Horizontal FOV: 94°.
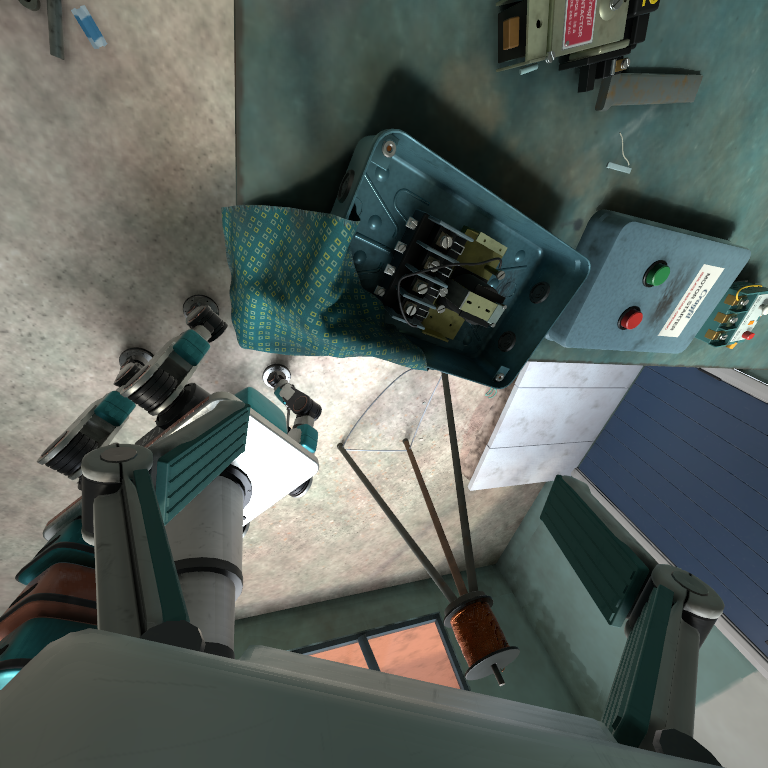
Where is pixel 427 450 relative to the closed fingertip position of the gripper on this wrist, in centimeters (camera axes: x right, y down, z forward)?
(20.9, 29.3, 159.2)

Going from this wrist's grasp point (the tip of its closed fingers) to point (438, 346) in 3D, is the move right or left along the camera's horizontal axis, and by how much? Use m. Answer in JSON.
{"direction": "right", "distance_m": 0.055}

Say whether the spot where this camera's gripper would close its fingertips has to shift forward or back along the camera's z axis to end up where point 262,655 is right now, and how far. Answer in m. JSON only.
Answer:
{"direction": "back", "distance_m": 0.119}

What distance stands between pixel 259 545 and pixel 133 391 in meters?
1.38

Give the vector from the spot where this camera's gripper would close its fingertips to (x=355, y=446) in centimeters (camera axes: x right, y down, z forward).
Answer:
(-13.5, 24.4, 142.7)

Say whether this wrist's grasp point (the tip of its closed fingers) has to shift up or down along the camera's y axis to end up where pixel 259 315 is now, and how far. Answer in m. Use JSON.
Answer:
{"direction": "up", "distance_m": 0.096}

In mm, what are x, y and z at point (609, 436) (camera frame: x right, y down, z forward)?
(1192, 277, 1878)

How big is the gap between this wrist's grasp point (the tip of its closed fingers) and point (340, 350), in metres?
0.18

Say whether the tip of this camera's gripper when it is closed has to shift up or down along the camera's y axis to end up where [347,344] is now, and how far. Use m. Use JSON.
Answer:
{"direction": "up", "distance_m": 0.069}

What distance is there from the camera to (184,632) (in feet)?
0.16

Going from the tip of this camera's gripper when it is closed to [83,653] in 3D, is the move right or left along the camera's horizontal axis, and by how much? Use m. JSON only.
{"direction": "left", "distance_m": 0.041}

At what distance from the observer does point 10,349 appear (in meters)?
0.99

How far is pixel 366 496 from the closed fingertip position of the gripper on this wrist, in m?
1.73

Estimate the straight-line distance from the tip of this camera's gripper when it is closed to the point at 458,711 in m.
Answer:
0.12

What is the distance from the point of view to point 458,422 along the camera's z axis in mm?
1716

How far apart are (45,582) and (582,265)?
2.915 feet

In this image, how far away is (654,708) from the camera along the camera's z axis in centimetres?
6.8

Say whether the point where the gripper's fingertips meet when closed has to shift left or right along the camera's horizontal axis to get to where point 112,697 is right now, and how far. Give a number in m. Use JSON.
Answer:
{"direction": "left", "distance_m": 0.035}

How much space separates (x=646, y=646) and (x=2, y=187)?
1285 mm

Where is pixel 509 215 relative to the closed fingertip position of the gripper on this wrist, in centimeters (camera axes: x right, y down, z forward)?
(9.8, -17.7, 12.8)
